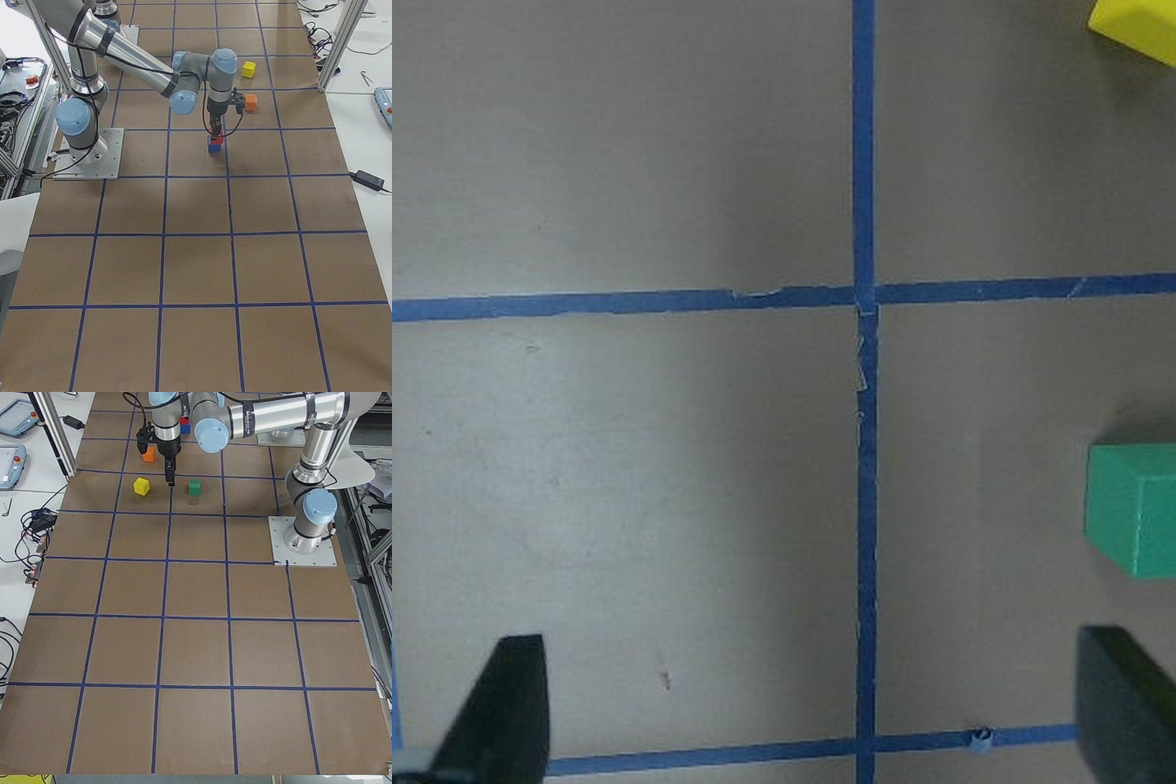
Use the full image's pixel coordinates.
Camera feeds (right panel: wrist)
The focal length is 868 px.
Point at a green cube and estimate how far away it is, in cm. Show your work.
Pixel: (1161, 507)
Edges: (1164, 444), (1164, 578)
Size in the image = 578 − 444 = 134 px
Real size ≈ 6.5 cm
Depth = focal length × real size / size in the image = 868 × 6.5 / 134 = 42.1 cm
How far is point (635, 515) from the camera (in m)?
0.427
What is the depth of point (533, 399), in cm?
41.3
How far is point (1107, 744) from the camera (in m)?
0.133
